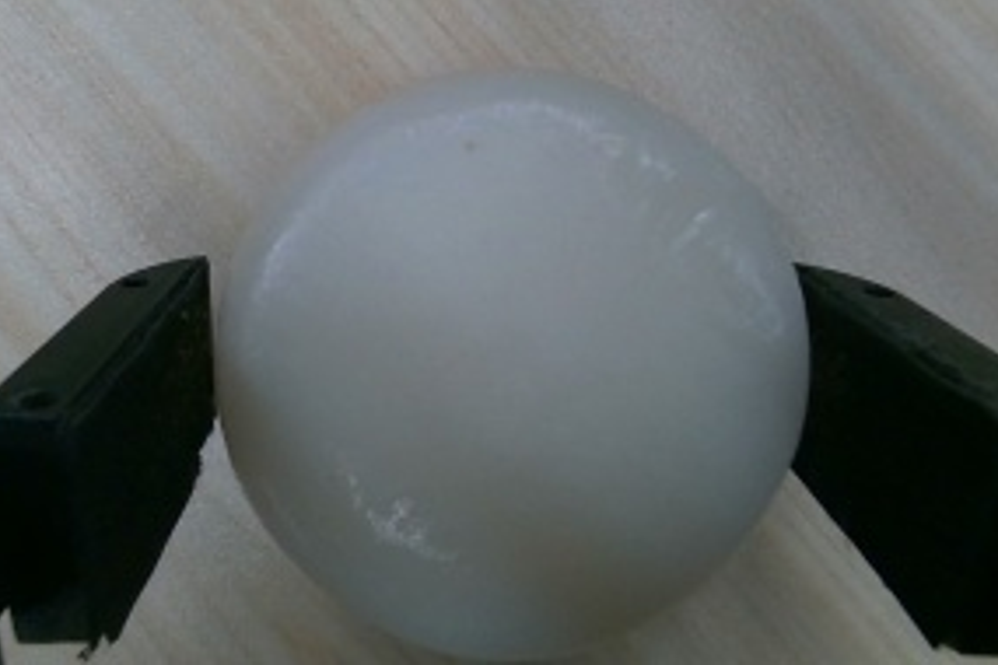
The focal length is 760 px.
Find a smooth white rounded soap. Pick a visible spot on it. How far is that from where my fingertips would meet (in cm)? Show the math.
Where the fingertips would meet: at (475, 303), depth: about 11.2 cm
Smooth white rounded soap: at (513, 341), depth: about 7.0 cm
Forward = object depth - fingertip depth = 7.0 - 11.2 = -4.2 cm
Right of the fingertips: about 0.0 cm
Down from the fingertips: about 0.0 cm
Distance = sqrt(forward^2 + right^2 + down^2) = sqrt((-4.2)^2 + 0.0^2 + 0.0^2) = 4.2 cm
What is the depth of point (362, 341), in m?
0.070
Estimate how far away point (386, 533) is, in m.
0.072
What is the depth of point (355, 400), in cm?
7.1
